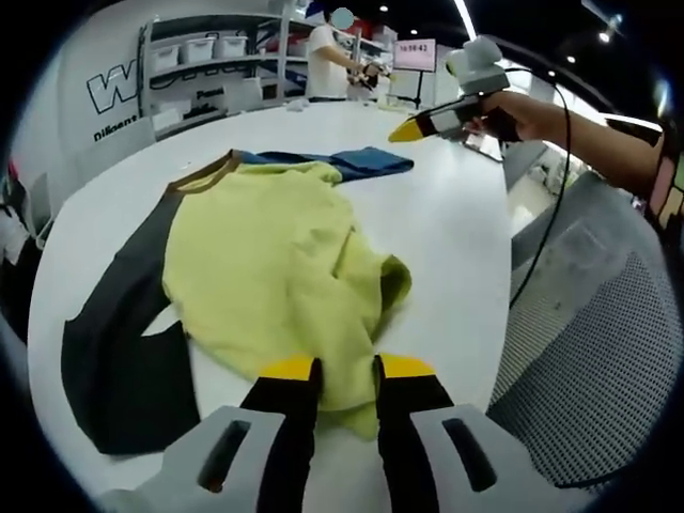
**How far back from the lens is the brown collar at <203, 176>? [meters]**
About 0.300 meters.

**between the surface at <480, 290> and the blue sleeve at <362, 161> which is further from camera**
The blue sleeve at <362, 161>.

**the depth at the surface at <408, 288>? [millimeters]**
About 159 millimeters.

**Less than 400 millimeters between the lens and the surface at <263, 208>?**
Yes.

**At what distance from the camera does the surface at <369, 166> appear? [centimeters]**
About 34.9 centimeters.

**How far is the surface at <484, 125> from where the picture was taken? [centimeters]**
About 20.3 centimeters.

